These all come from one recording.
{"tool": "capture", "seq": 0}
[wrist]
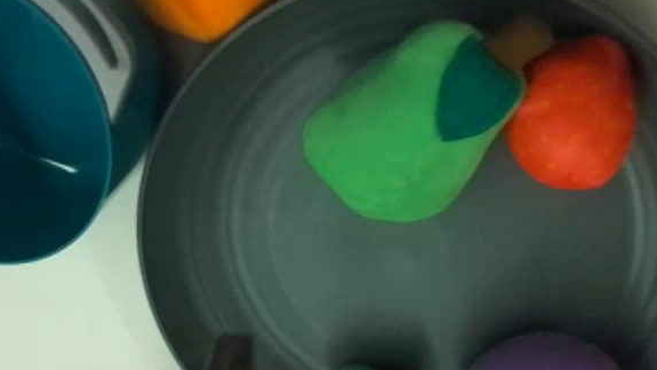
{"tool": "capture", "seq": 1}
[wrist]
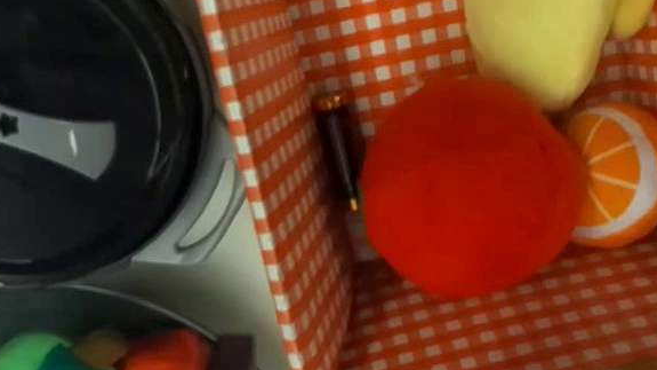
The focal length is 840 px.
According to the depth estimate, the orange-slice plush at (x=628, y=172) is 31 cm from the camera.
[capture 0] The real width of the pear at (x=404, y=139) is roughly 7 cm.
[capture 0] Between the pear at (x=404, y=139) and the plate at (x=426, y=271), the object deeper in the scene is the plate.
